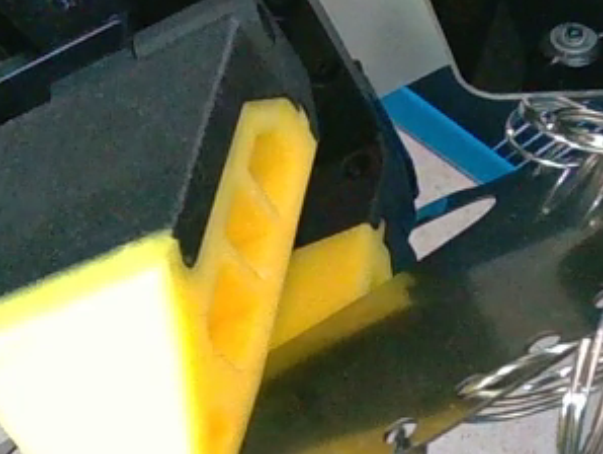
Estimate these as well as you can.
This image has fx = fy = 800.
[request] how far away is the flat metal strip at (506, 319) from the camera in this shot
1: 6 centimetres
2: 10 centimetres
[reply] 2
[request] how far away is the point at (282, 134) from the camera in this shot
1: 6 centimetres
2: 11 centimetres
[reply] 2
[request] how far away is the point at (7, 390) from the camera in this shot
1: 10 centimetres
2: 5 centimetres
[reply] 1
